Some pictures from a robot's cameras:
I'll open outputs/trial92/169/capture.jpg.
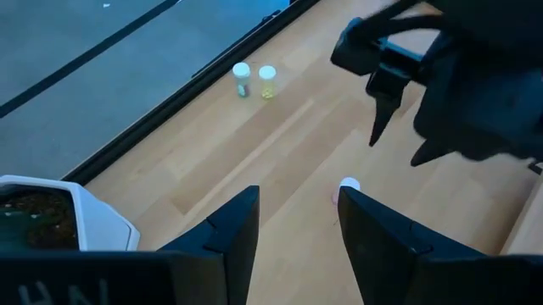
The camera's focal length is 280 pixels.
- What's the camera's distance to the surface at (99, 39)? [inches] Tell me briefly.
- 63.9 inches or so.
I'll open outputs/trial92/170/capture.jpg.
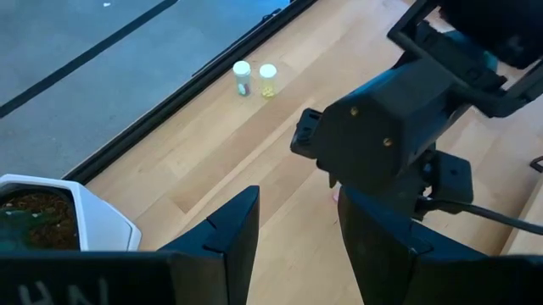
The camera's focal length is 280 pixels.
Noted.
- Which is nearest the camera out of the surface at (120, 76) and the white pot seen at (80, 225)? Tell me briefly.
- Should be the white pot seen at (80, 225).
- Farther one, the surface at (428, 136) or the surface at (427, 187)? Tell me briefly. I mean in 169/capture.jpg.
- Probably the surface at (427, 187).
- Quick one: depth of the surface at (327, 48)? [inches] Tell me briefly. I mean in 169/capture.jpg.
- Approximately 21.1 inches.
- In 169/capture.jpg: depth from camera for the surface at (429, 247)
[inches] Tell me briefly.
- 2.4 inches, roughly.
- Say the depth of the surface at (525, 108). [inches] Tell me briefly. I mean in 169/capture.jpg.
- Somewhere near 5.6 inches.
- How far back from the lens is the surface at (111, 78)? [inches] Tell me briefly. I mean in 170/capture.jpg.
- 59.4 inches, roughly.
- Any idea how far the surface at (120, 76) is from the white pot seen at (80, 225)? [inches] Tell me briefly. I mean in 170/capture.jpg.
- Just about 59.4 inches.
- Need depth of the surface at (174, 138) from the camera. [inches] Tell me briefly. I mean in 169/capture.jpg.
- Looks like 17.7 inches.
